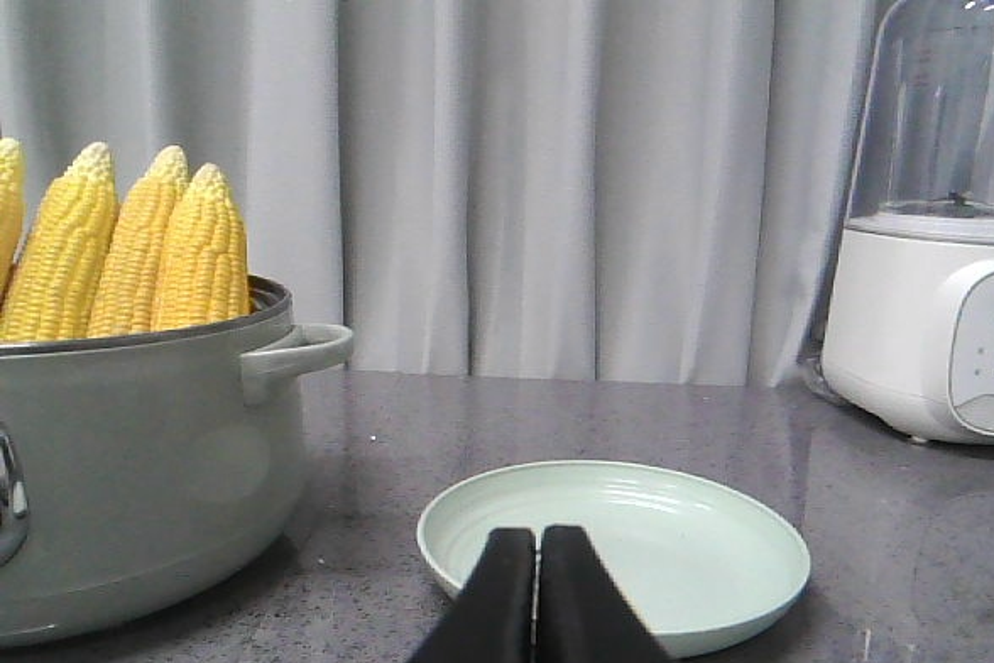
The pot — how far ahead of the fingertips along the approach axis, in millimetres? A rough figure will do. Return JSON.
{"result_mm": 210}

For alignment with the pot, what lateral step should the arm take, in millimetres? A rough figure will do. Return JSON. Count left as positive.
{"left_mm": 155}

